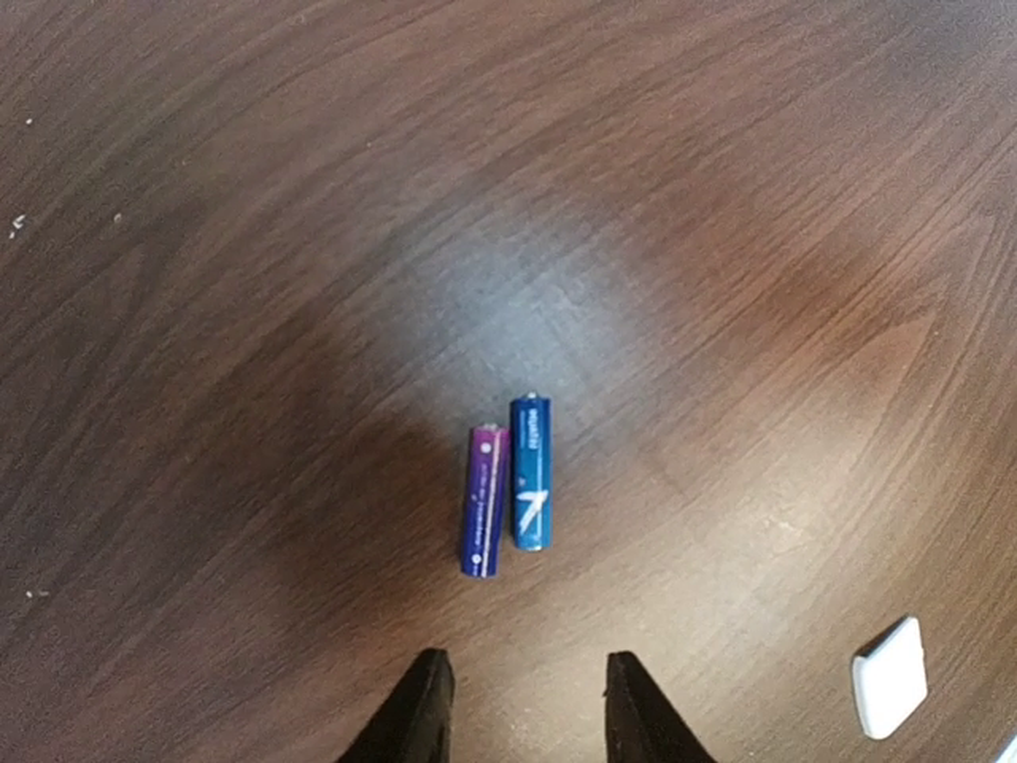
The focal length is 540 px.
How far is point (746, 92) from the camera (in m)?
0.166
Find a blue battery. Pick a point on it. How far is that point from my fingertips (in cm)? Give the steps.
Where the fingertips would meet: at (528, 675), depth: about 9.3 cm
Blue battery: at (531, 412), depth: about 14.6 cm
Forward = object depth - fingertip depth = 14.6 - 9.3 = 5.3 cm
Right of the fingertips: about 0.1 cm
Down from the fingertips: about -4.9 cm
Distance = sqrt(forward^2 + right^2 + down^2) = sqrt(5.3^2 + 0.1^2 + (-4.9)^2) = 7.2 cm
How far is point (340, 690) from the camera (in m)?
0.146
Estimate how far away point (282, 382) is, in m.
0.147
